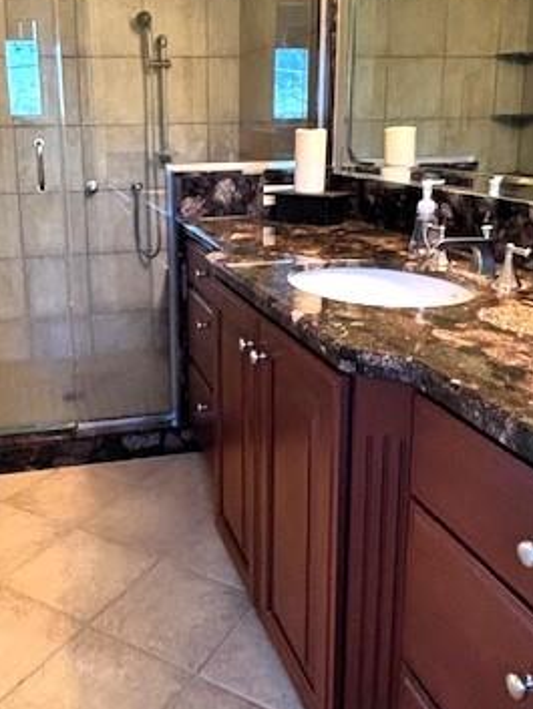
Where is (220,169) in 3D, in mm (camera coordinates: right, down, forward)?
(-167, -667, 2513)

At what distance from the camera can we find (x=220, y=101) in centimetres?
336

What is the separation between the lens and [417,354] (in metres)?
1.09

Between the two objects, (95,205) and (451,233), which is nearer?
(451,233)

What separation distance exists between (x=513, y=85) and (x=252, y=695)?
1554 millimetres

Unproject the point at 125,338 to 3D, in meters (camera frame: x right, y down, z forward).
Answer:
(-0.66, -0.08, 3.30)

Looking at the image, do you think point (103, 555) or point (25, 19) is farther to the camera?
point (25, 19)

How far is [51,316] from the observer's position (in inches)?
136

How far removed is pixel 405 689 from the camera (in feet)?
4.05

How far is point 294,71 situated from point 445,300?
1595 millimetres

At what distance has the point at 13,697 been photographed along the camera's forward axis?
5.25ft

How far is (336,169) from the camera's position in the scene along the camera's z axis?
2.58 metres

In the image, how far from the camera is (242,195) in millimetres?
2549

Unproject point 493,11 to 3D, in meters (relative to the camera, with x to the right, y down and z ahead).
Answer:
(0.58, -0.88, 1.82)

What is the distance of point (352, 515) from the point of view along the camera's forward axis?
1.23 meters

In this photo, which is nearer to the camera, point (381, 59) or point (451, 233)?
point (451, 233)

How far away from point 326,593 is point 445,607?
285mm

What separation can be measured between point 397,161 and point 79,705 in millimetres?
1661

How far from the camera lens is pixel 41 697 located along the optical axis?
1.61m

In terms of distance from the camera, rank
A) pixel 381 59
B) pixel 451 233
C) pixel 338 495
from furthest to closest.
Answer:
1. pixel 381 59
2. pixel 451 233
3. pixel 338 495

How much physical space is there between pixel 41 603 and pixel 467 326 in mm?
1340

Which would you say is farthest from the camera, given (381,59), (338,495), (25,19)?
(25,19)

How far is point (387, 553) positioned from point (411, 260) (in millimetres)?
825
